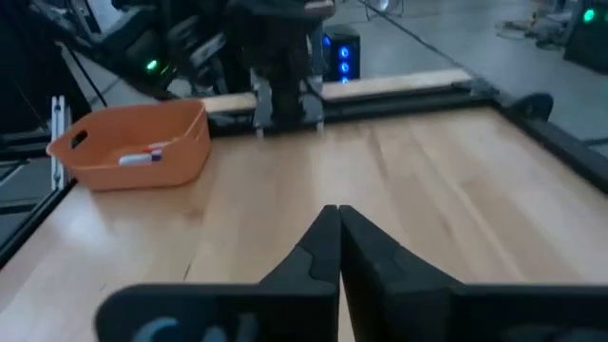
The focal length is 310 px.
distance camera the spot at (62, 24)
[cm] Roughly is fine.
45 centimetres.
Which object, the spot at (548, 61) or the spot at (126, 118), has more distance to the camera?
The spot at (548, 61).
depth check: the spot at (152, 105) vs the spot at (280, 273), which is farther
The spot at (152, 105).
